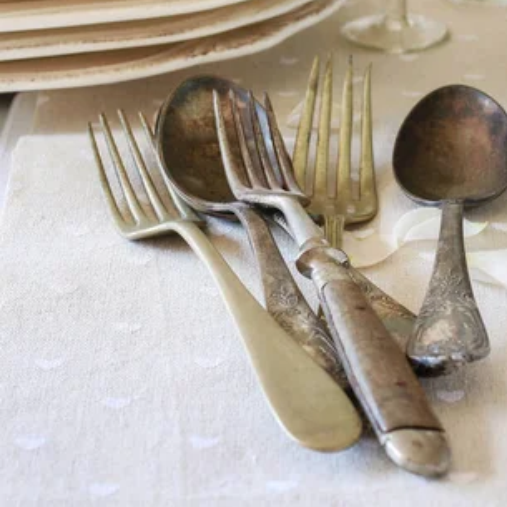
**What's the actual width across the second silver fork seen at (x=339, y=177)? I need it in cm. Round it. Leave out the unit.**
3

**Which is closer to where the photo was taken from, the second silver fork seen at (x=339, y=177) or the vintage silver fork seen at (x=334, y=290)?**
vintage silver fork

**Roughly how far is the vintage silver fork seen at (x=334, y=290) from the silver spoon seen at (x=218, y=200) in the actual scene? I need it in cm. Round it. Leave out the unit.**
10

